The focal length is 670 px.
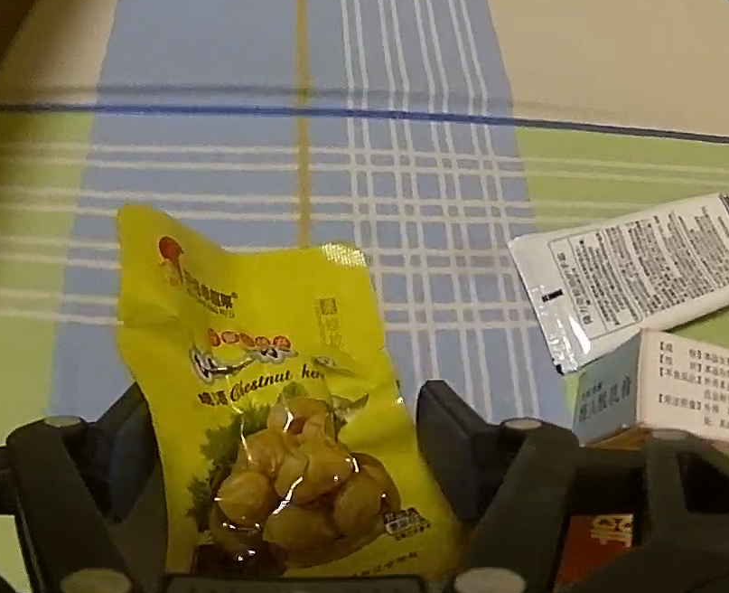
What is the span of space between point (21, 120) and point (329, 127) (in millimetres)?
100

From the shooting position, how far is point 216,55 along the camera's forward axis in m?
0.211

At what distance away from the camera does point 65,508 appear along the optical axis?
0.073 meters

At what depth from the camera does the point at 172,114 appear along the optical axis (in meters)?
0.199

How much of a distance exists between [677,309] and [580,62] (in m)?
0.105

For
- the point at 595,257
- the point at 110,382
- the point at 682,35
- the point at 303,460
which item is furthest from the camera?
the point at 682,35

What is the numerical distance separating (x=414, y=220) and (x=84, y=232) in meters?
0.097

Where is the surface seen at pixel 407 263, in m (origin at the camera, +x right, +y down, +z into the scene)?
(0.012, -0.009, 0.193)

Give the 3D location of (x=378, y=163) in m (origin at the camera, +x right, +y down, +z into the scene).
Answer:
(0.005, -0.041, 0.205)

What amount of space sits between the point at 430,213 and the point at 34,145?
0.124 meters

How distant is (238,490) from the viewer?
0.421 feet

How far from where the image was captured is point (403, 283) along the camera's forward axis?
19.0 centimetres

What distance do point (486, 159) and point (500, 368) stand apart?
0.228 feet

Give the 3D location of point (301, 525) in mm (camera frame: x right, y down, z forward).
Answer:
(-12, 46, 130)

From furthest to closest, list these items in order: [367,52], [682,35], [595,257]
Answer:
1. [682,35]
2. [367,52]
3. [595,257]

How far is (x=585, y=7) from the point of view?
252mm

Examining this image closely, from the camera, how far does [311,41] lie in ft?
0.720

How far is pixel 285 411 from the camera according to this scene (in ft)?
0.446

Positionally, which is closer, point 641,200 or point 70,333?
point 70,333

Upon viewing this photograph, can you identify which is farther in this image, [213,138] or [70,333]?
[213,138]

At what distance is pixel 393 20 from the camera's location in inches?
9.06

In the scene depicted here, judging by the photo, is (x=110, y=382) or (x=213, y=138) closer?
(x=110, y=382)

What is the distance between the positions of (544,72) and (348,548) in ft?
0.591
